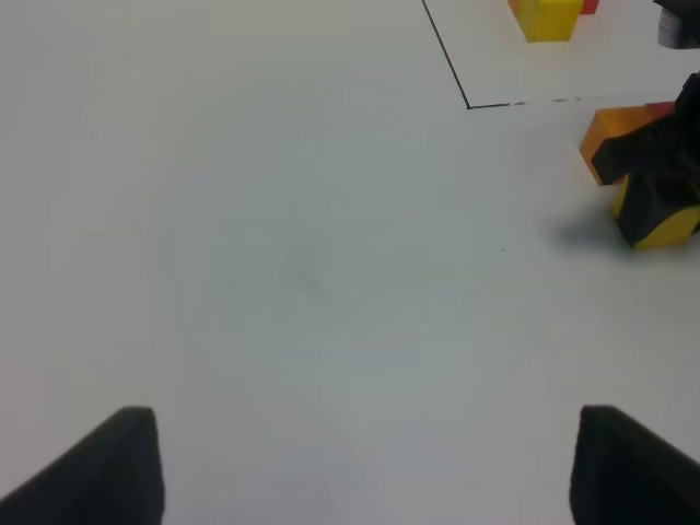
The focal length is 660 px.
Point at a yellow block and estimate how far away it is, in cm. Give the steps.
Location: (548, 21)
Edges: (518, 20), (576, 20)
Size in pixels = 576 - 518 = 58 px
Physical size ~ 4.9 cm
Depth = focal length * physical size / size in pixels = 660 * 4.9 / 58 = 55.8 cm
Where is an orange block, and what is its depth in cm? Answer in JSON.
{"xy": [610, 123], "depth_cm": 47.2}
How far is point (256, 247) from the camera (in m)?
0.442
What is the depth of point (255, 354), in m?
0.395
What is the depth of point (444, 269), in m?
0.437
